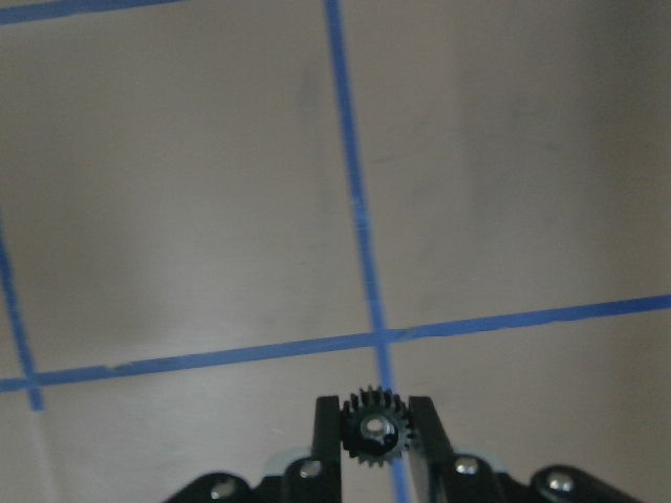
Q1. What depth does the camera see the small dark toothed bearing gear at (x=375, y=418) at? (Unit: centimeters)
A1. 13.8

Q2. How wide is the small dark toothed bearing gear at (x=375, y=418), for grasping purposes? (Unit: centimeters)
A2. 1.9

